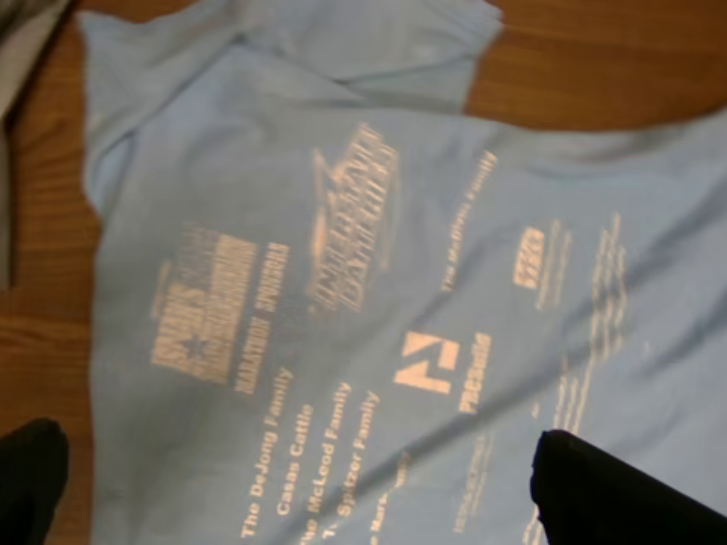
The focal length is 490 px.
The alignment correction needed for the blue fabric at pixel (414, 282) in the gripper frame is 76 mm to the right and 80 mm down.
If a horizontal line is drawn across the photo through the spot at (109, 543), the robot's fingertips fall above it.
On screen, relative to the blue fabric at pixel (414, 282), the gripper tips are lower.
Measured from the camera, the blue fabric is 333 mm away.
